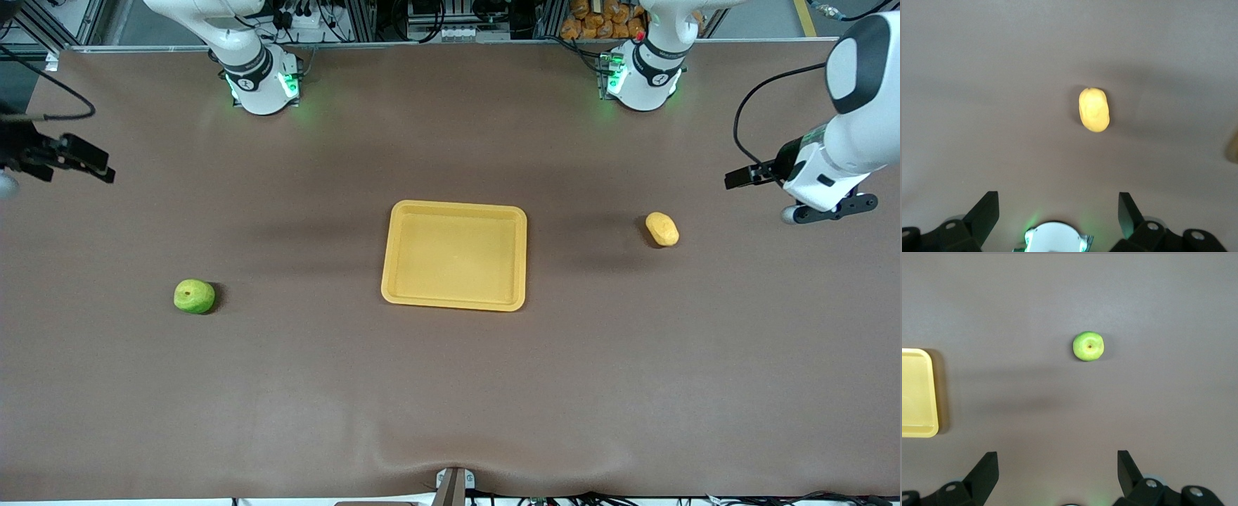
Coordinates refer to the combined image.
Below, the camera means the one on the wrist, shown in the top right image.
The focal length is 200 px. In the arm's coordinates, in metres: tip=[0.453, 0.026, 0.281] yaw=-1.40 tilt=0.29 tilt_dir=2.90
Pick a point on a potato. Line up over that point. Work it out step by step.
Potato: pixel (1094, 109)
Spot straight below the gripper: (1080, 118)
Gap right in the picture: about 0.025 m
Gap up in the picture: about 0.023 m
Picture right, in the arm's axes = (cos(yaw), sin(yaw)) = (cos(-1.40), sin(-1.40)) = (0.170, -0.985)
Picture up, in the arm's axes = (-sin(yaw), cos(yaw)) = (0.985, 0.170)
Move = gap right * picture right + gap up * picture up = 0.025 * (0.170, -0.985) + 0.023 * (0.985, 0.170) = (0.027, -0.021) m
Goal = tip + move = (0.453, 0.026) + (0.027, -0.021) = (0.480, 0.005) m
Distance to move = sqrt(0.027^2 + (-0.021)^2) = 0.034 m
Already lined up (within 0.02 m)? 0.034 >= 0.02, so no
